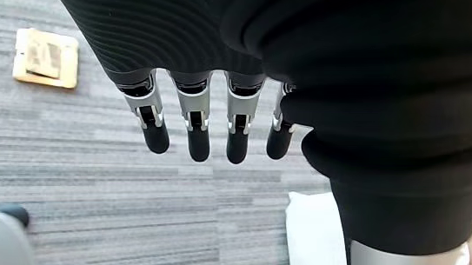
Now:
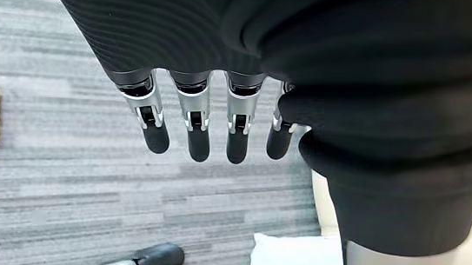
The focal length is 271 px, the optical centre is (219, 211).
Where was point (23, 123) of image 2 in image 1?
[97, 75]
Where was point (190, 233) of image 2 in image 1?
[236, 187]
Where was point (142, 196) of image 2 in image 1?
hidden
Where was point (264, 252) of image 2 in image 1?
[299, 208]
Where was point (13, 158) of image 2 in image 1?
[88, 105]
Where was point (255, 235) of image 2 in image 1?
[289, 194]
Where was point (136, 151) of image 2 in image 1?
hidden
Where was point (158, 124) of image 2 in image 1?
on the gripper
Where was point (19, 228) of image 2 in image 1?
[93, 167]
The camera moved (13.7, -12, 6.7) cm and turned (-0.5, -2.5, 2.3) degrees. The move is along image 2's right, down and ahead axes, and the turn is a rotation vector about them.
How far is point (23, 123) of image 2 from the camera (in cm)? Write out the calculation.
Match in image 1: (97, 75)
Lens distortion: small
With the camera's turn undone = (97, 75) rotated by (0.5, 2.5, -2.3) degrees = (105, 79)
Disparity in x = 105 - 23 = 82 px
Pixels from centre = 105 - 219 = -114 px
Depth = (focal length · move right - pixels from centre · move ahead) / disparity = (271 · 13.7 - (-114) · 6.7) / 82 = (3712.7 - (-763.8)) / 82 = 4476.5 / 82 = 54.6 cm
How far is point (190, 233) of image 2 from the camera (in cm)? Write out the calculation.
Match in image 1: (236, 187)
Lens distortion: small
With the camera's turn undone = (236, 187) rotated by (0.5, 2.5, -2.3) degrees = (247, 184)
Disparity in x = 247 - 190 = 57 px
Pixels from centre = 247 - 219 = 28 px
Depth = (focal length · move right - pixels from centre · move ahead) / disparity = (271 · 13.7 - 28 · 6.7) / 57 = (3712.7 - 187.6) / 57 = 3525.1 / 57 = 61.8 cm
